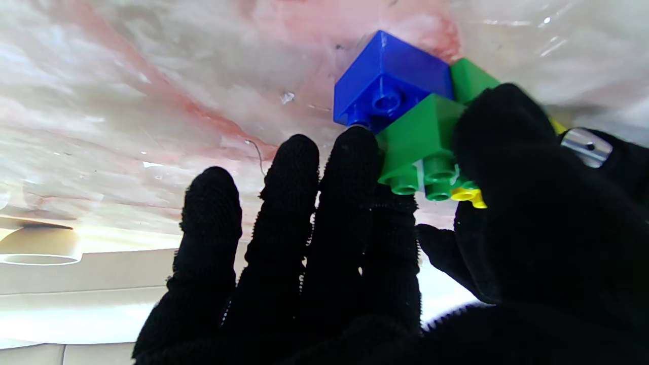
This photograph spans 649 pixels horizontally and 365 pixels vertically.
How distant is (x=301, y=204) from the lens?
0.098 metres

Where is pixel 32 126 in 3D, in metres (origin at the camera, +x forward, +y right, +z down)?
(0.167, -0.174, -0.034)

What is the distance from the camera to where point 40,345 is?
0.383 meters

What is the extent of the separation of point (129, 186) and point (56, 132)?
0.094 m

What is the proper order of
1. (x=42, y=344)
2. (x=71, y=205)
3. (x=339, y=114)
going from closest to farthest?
(x=339, y=114), (x=71, y=205), (x=42, y=344)

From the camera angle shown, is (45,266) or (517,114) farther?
(45,266)

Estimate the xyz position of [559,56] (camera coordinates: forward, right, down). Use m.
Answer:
(0.098, 0.087, -0.045)

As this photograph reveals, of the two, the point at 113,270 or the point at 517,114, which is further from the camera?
the point at 113,270

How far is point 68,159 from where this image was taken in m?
0.210

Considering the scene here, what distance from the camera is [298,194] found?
3.85 inches

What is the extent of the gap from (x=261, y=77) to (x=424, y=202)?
194mm

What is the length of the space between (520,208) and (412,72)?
2.11 inches

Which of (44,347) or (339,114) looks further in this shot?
(44,347)

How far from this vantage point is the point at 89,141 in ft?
0.589

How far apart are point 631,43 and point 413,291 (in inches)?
4.45

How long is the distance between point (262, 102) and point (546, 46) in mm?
112

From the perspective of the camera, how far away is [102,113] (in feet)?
0.492

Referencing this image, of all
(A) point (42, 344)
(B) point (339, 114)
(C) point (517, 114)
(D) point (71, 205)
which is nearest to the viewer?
(C) point (517, 114)

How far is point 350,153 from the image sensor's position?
0.097m

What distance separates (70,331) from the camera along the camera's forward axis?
387 millimetres

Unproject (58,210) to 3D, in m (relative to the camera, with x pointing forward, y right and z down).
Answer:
(0.368, -0.345, 0.039)

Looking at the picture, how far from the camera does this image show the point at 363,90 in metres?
0.096

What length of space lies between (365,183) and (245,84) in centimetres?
7.0
